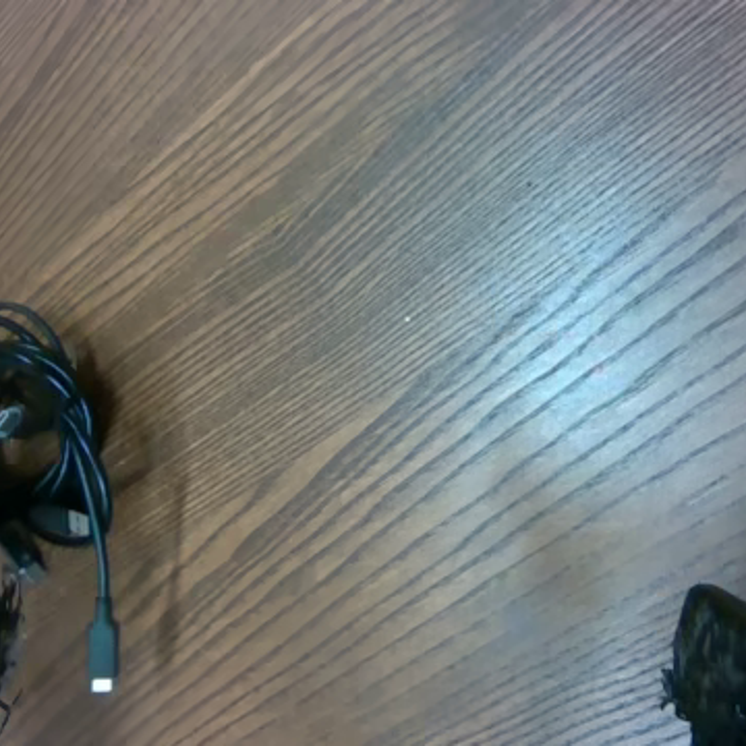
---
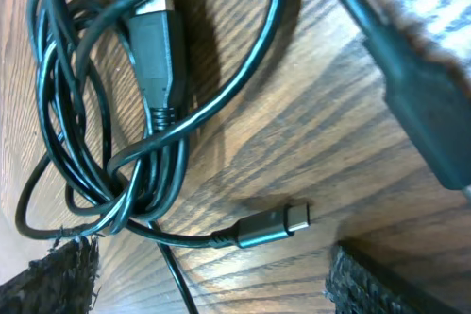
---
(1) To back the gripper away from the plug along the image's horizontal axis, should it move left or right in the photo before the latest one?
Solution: right
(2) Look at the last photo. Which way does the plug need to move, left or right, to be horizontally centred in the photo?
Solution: left
